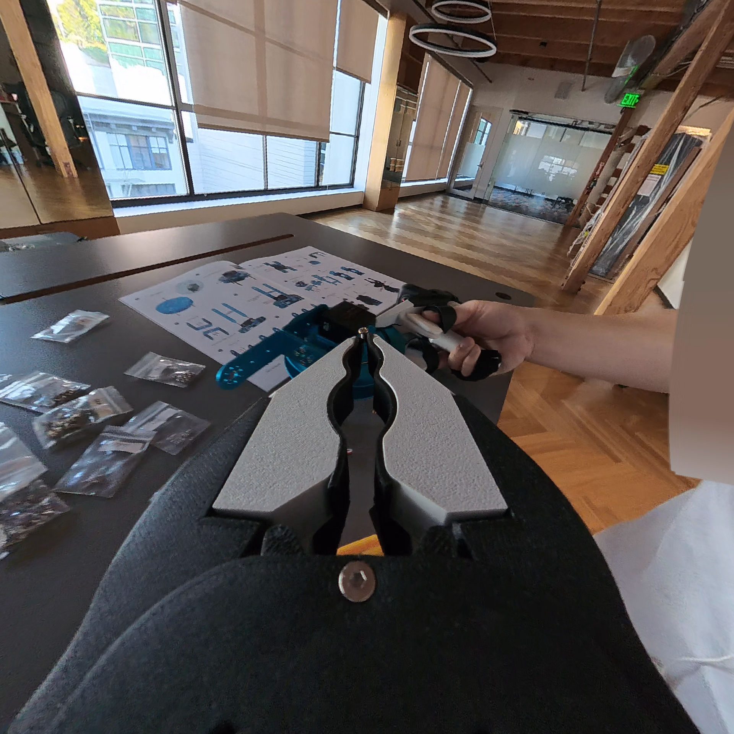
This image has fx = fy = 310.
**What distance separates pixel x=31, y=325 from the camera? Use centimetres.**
35.9 cm.

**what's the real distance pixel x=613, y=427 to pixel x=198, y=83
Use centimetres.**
474.6 cm.

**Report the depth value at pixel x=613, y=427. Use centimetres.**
210.7 cm.

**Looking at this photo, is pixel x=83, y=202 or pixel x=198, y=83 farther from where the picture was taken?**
Pixel x=198, y=83.

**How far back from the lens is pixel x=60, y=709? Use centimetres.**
4.1 cm.

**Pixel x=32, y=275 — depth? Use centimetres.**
44.4 cm.

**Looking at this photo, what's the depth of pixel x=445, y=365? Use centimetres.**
38.7 cm.

